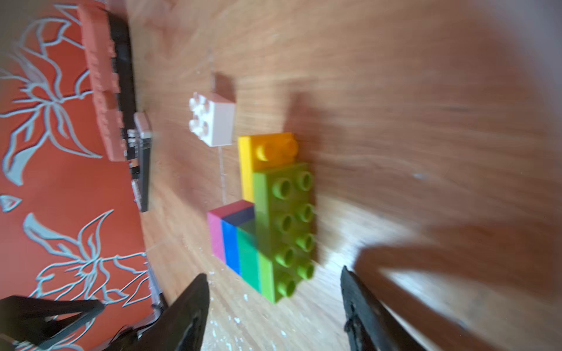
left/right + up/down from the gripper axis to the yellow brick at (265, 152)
0.2 inches to the left, 2.0 inches up
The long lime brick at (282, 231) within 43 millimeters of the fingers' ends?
Yes
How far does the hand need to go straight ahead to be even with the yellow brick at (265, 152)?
Around 1.1 inches
